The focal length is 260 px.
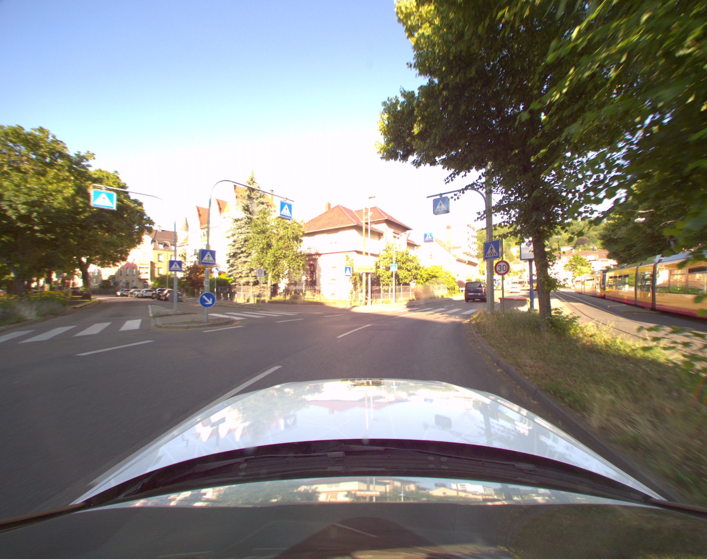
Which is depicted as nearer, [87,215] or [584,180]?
[584,180]

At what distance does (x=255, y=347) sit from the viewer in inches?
263

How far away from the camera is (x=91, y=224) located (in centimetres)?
1640

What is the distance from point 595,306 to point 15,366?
2867 cm

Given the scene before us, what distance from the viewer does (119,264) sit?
3072 cm

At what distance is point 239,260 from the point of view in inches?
1158

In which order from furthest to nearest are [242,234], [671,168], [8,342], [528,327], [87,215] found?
1. [242,234]
2. [87,215]
3. [8,342]
4. [528,327]
5. [671,168]

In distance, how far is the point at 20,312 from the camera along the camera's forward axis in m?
12.7

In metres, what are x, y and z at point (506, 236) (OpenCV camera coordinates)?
(4.31, -1.18, 7.68)

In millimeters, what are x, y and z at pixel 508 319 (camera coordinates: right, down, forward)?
(4848, 1315, 8559)

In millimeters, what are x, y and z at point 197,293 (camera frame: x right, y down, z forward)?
(-25105, 2374, 41151)

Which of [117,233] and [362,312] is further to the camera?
[117,233]

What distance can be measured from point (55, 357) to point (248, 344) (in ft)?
13.7

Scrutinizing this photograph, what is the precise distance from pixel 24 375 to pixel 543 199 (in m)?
11.3

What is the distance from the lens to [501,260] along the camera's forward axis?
1026 cm

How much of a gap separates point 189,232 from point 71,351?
5868 centimetres

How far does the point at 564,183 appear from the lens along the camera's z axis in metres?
2.50

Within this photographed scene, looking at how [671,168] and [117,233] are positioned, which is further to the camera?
[117,233]

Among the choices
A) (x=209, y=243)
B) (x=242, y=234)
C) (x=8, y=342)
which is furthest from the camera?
(x=209, y=243)

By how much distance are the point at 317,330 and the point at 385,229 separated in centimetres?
2158

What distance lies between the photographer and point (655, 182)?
2497 mm

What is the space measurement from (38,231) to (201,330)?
18.8 m

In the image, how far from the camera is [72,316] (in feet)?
57.1
